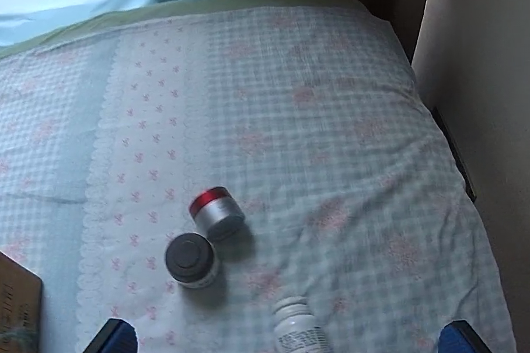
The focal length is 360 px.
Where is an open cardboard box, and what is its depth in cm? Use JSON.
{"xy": [12, 319], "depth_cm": 30.8}
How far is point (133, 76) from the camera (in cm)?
53.9
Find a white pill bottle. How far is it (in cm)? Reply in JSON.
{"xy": [308, 351], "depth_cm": 31.9}
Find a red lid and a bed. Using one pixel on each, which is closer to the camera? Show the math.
Red lid: pixel (211, 196), depth ≈ 39.0 cm
Bed: pixel (343, 102), depth ≈ 51.4 cm
Compare the depths: 39.0 < 51.4
Closer to the camera: red lid
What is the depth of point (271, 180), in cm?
45.0
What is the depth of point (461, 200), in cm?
43.8
